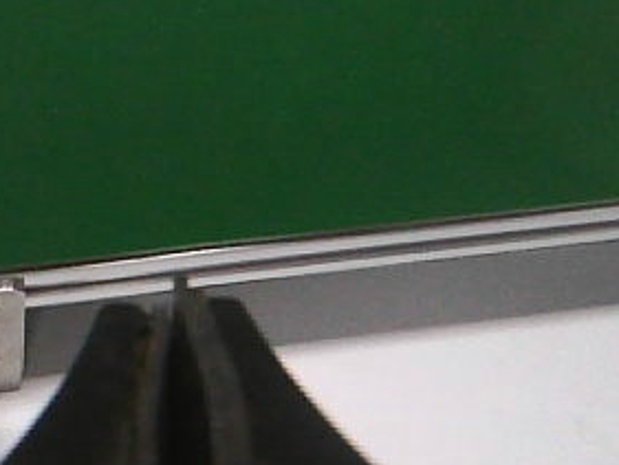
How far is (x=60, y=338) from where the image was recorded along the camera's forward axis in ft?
1.045

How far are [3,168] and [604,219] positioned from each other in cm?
17.0

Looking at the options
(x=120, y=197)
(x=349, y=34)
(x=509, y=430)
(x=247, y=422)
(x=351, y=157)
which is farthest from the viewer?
(x=509, y=430)

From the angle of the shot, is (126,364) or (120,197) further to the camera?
(120,197)

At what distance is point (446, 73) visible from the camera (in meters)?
0.331

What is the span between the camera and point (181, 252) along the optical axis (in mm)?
286

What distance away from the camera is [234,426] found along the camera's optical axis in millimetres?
93

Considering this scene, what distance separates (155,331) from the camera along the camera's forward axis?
113 millimetres

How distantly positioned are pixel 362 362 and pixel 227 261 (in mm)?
83

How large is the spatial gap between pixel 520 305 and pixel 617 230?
58mm

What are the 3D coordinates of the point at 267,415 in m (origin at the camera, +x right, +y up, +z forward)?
(-0.004, -0.016, 0.095)

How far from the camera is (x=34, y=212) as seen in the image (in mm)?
281

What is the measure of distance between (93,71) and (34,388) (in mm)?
100

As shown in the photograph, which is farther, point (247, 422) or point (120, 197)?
point (120, 197)

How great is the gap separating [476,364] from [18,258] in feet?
0.526

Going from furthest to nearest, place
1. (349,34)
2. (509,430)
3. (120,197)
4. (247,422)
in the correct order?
(509,430) → (349,34) → (120,197) → (247,422)

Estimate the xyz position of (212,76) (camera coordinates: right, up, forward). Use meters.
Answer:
(-0.028, 0.046, 0.314)

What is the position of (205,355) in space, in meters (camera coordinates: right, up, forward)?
(-0.010, -0.012, 0.106)

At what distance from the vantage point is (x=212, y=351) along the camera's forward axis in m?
0.108

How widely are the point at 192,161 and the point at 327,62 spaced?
0.183 ft

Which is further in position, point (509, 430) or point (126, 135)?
point (509, 430)

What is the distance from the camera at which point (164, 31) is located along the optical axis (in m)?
0.319

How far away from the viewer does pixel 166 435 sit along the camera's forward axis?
0.361 feet
